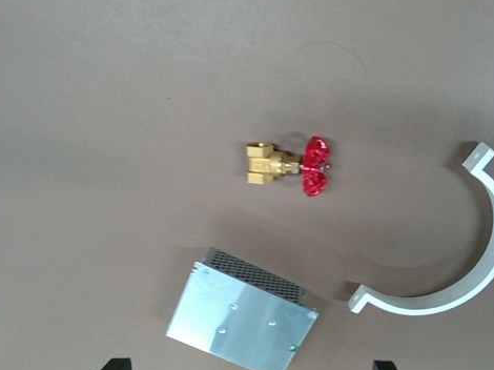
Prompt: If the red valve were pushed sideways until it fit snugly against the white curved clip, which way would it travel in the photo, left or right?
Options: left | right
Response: right

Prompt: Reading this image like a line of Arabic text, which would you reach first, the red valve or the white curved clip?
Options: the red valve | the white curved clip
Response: the white curved clip

